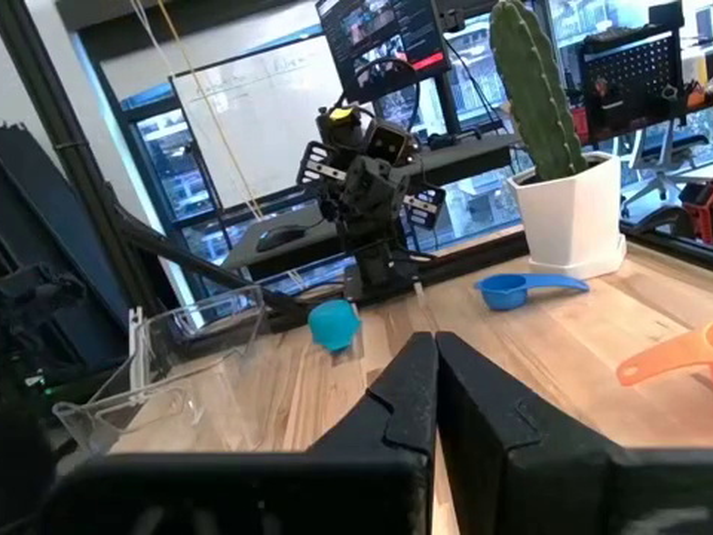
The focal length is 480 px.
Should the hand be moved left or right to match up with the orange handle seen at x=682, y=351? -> Right.
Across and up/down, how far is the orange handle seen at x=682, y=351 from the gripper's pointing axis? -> Right by 0.201 metres, then down by 0.121 metres.
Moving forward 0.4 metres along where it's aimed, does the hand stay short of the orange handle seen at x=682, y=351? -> Nope.
